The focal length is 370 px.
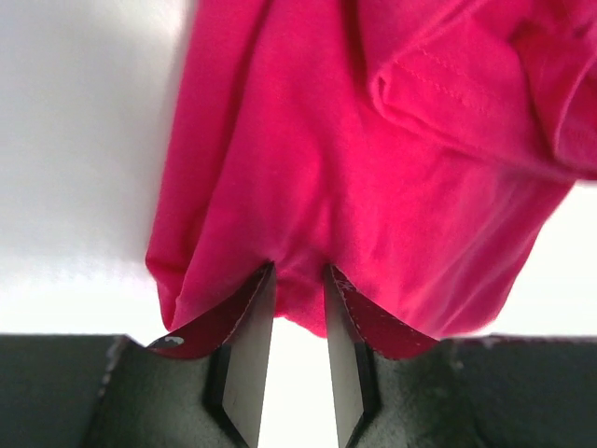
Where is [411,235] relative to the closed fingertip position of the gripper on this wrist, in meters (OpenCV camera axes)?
(0.050, -0.015, 0.009)

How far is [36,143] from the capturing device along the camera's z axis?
90 millimetres

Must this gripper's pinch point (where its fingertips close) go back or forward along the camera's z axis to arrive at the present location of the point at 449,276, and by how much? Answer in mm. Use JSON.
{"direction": "forward", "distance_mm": 35}

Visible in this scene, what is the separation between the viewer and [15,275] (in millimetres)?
104

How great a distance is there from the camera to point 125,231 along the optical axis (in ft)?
0.366

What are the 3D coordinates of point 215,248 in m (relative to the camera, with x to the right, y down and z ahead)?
(-0.029, 0.006, 0.123)

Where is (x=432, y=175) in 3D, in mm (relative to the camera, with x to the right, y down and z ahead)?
(55, -23, 153)

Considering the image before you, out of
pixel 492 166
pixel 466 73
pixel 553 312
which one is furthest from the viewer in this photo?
pixel 553 312

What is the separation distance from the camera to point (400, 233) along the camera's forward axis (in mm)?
156

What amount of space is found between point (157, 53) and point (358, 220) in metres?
0.086

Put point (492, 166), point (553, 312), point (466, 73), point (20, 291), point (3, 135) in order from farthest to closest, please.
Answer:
1. point (553, 312)
2. point (492, 166)
3. point (466, 73)
4. point (20, 291)
5. point (3, 135)

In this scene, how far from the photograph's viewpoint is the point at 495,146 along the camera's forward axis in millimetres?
156

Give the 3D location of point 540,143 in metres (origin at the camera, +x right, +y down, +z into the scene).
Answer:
(0.111, -0.040, 0.168)

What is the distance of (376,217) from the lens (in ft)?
0.480

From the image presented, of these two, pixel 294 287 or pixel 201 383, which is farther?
pixel 294 287

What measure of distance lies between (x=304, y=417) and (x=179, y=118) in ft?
0.643

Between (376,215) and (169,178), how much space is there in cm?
7.9

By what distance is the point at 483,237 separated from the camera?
0.607ft

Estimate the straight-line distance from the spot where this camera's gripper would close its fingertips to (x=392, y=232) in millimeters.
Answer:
43

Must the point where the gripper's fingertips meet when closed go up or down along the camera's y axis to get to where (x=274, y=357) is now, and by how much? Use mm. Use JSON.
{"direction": "down", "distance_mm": 46}

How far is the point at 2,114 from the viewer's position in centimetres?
8.4

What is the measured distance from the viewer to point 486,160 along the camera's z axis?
161 mm

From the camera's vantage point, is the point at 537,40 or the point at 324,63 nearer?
the point at 324,63

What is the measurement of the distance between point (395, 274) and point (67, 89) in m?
0.135

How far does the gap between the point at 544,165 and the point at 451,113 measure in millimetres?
69

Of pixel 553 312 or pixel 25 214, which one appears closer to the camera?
pixel 25 214

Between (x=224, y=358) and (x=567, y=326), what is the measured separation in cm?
41.3
